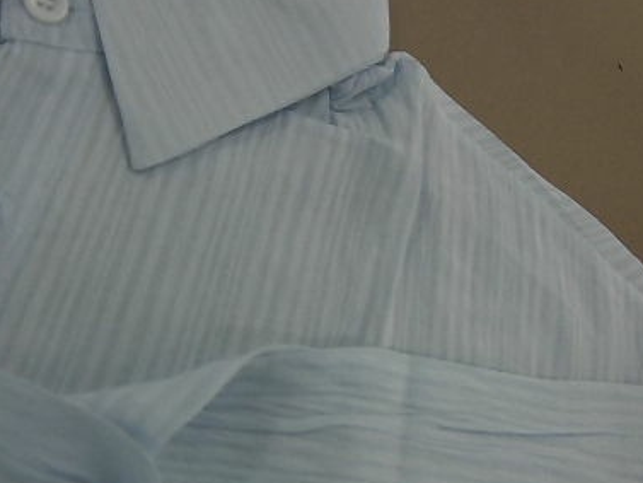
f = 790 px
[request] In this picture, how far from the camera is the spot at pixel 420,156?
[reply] About 26.8 cm from the camera.
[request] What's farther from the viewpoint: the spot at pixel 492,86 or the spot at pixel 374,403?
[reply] It would be the spot at pixel 492,86.
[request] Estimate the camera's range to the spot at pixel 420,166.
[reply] Estimated at 26.6 cm.
